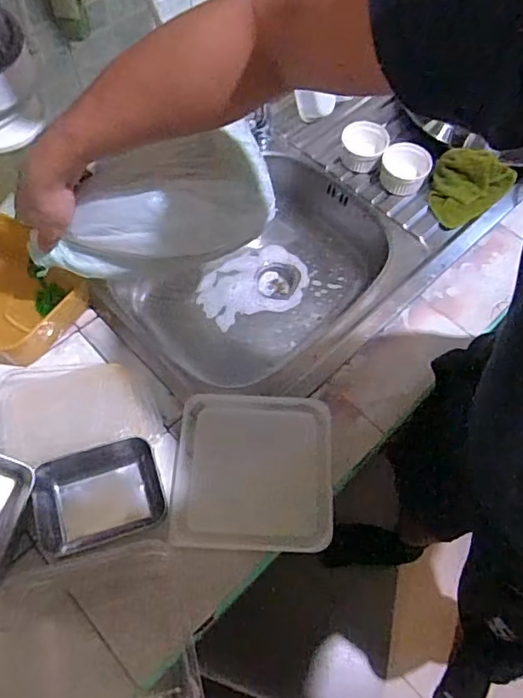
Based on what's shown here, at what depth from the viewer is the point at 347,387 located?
72.4cm

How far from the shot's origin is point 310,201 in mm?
960

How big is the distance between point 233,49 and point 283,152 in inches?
21.65

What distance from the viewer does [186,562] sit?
24.02 inches

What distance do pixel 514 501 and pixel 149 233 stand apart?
56.4cm

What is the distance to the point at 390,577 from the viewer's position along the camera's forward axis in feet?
4.62

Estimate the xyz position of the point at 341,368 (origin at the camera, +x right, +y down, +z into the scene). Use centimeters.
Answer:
(11.0, 2.6, 74.0)

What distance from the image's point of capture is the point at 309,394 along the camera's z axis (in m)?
0.72

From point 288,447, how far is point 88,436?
9.51 inches

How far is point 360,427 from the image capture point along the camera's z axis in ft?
2.27

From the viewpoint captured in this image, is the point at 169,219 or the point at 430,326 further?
the point at 430,326

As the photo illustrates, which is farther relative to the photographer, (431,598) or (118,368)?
(431,598)

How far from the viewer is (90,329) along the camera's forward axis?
75.7cm

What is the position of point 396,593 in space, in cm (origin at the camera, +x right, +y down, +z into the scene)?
(34.8, 63.3, 140.0)

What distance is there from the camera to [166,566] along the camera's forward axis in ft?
1.98

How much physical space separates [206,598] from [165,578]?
1.98 inches

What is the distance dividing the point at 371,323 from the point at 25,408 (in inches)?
18.38

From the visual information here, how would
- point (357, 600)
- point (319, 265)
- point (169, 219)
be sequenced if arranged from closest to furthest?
1. point (169, 219)
2. point (319, 265)
3. point (357, 600)

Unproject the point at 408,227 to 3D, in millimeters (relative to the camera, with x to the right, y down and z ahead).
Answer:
(235, -195, 866)

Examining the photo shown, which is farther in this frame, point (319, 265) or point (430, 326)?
point (319, 265)

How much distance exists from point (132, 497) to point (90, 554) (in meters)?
0.07

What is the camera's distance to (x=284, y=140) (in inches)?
36.79

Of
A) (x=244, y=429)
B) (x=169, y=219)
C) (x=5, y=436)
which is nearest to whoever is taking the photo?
(x=169, y=219)
